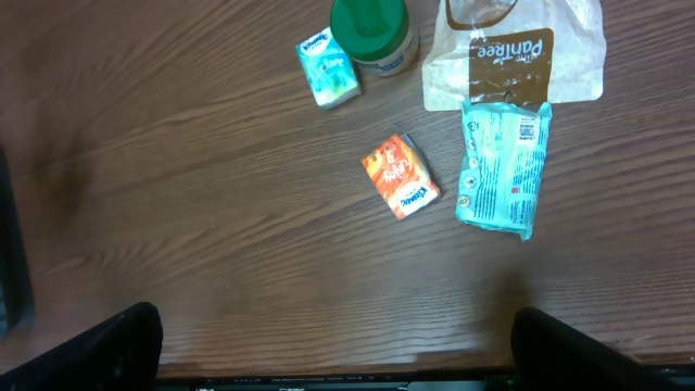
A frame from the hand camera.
- the orange snack packet seen at (394,164) lateral side vs the fingertips: Right
- the green-lidded jar seen at (375,32) side relative to gripper (left/right): Right
- wrist image vertical delta from the gripper axis to the green-lidded jar seen at (375,32): Up by 3 inches
- forward reach from the gripper tips to the green-lidded jar seen at (375,32): 10 inches
- remaining end effector advance to the orange snack packet seen at (394,164): 10 inches
